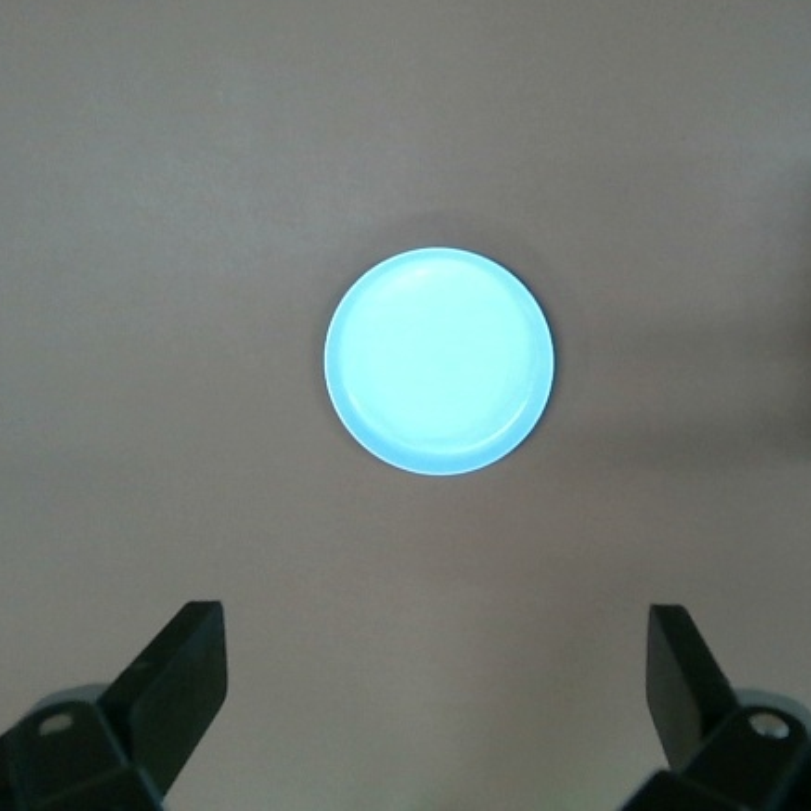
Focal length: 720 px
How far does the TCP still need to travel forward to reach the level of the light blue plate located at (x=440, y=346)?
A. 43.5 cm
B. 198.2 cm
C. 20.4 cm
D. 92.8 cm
A. 43.5 cm
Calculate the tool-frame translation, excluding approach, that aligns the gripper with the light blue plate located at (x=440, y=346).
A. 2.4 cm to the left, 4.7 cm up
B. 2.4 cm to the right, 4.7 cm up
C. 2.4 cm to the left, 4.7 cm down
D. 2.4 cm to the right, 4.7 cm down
A. 2.4 cm to the left, 4.7 cm up
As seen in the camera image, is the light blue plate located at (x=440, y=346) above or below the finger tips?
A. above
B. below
A. above
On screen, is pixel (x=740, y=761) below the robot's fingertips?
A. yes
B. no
A. yes
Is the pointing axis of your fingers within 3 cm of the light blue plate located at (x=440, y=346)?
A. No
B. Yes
A. No
